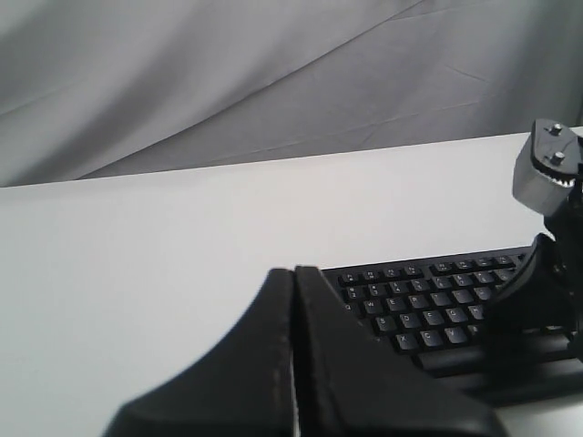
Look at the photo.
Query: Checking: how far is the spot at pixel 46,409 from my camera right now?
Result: The spot at pixel 46,409 sits about 32.1 centimetres away.
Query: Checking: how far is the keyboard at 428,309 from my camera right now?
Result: The keyboard at 428,309 sits about 35.2 centimetres away.
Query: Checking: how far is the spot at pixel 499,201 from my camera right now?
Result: The spot at pixel 499,201 sits about 53.3 centimetres away.
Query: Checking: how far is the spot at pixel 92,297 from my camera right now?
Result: The spot at pixel 92,297 sits about 42.2 centimetres away.
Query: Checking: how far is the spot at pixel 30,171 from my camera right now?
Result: The spot at pixel 30,171 sits about 87.8 centimetres away.
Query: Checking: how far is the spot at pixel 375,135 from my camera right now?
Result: The spot at pixel 375,135 sits about 105.7 centimetres away.
